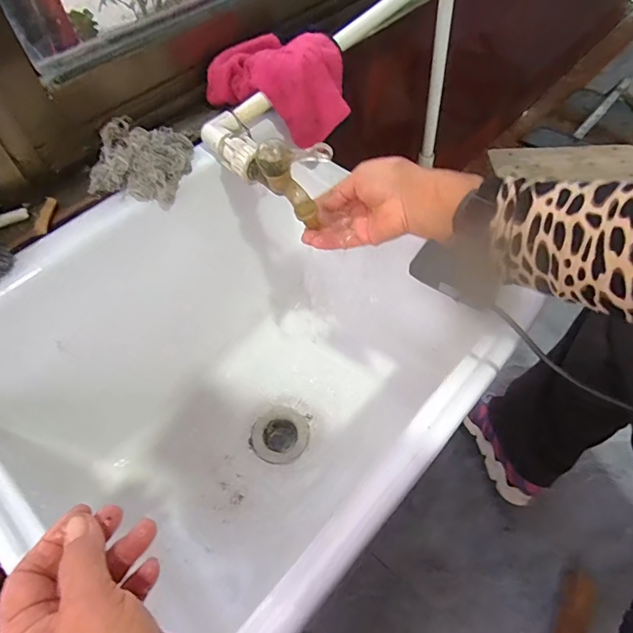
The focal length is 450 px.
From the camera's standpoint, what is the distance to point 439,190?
0.395 metres

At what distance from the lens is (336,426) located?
66.4 centimetres

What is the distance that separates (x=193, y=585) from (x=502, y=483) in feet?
1.678

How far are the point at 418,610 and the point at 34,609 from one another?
2.113 feet

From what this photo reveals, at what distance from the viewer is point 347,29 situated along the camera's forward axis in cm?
70.7

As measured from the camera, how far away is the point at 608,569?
711mm

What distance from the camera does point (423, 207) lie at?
1.325 feet

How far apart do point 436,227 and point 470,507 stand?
1.873 feet

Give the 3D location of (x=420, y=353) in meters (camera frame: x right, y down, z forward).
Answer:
(0.154, 0.055, 0.664)

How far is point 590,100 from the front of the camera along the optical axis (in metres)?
1.405

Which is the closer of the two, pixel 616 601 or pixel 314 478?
pixel 314 478

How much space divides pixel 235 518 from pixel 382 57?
0.964 metres

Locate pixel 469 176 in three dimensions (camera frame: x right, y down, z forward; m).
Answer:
(0.130, -0.119, 0.385)

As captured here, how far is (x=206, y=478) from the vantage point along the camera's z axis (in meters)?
0.621

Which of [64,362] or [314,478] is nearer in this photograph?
[64,362]

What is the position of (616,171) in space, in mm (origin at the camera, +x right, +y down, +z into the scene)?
(689, -334, 1034)

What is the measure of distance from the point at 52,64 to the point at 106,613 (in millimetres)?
505

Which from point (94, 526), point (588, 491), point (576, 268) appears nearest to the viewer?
point (94, 526)

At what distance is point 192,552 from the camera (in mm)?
559

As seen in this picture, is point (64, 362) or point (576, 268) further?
point (64, 362)

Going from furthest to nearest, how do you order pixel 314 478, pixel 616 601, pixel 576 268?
pixel 616 601 → pixel 314 478 → pixel 576 268

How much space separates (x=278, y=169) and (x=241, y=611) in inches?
19.08

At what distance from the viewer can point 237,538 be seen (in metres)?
0.574
